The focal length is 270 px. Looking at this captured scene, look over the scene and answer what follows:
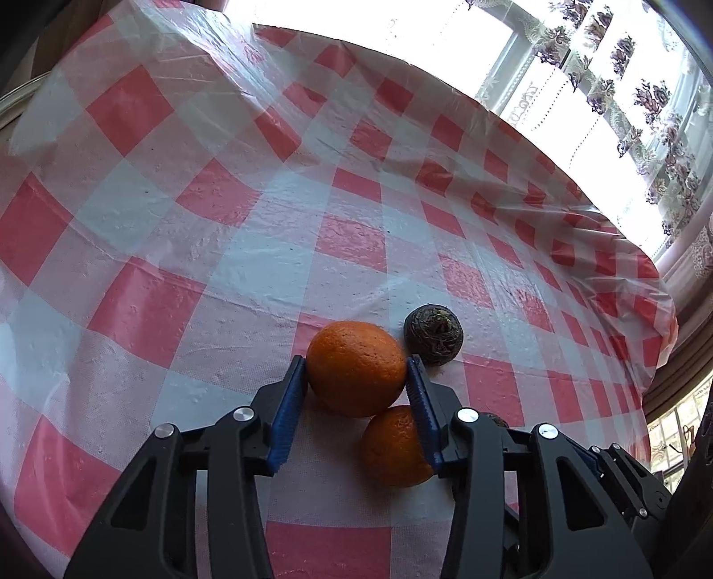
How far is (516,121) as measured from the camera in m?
0.46

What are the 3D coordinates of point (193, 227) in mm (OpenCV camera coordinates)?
(-112, -47, 159)

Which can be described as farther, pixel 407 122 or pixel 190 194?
pixel 407 122

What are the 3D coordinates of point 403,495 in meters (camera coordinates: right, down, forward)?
(0.022, 0.096, 0.106)

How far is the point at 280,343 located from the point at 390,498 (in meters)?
0.10

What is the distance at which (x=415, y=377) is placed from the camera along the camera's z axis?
0.10 m

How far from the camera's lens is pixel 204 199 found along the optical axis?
174 mm

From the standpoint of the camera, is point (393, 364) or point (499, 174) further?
point (499, 174)

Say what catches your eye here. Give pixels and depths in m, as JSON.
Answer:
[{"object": "dark wrinkled fruit", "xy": [433, 334], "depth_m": 0.154}, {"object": "checked tablecloth", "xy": [223, 250], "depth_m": 0.160}]

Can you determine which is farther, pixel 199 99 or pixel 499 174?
pixel 499 174

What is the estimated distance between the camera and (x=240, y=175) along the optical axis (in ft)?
0.67

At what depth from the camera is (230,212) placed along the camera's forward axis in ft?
0.60

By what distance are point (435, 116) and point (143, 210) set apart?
441mm

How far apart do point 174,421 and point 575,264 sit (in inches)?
25.52

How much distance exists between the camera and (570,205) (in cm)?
45.8

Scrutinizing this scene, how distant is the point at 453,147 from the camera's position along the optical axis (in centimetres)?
39.8

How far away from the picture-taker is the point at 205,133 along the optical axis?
6.67 inches

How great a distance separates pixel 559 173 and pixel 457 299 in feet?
1.65
